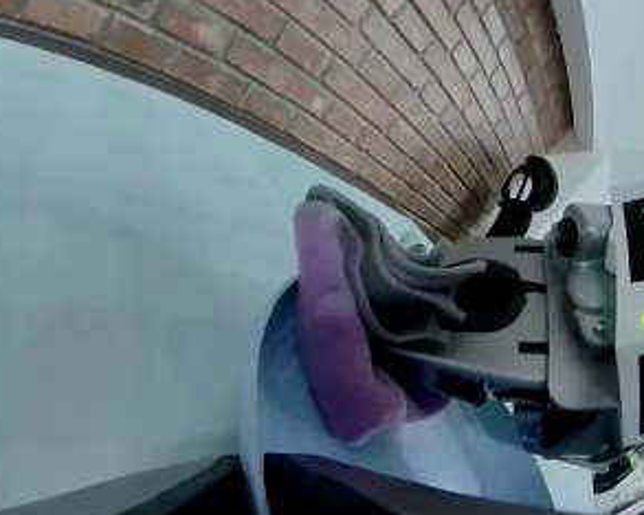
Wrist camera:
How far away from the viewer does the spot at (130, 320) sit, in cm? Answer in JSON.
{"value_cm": 12.4}
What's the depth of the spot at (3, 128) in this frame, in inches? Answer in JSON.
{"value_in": 5.5}
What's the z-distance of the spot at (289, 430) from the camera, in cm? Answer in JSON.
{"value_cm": 12.2}
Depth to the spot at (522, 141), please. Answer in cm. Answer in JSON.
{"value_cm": 111.4}
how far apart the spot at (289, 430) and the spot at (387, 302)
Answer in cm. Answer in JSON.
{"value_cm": 7.1}
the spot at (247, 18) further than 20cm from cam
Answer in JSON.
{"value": true}
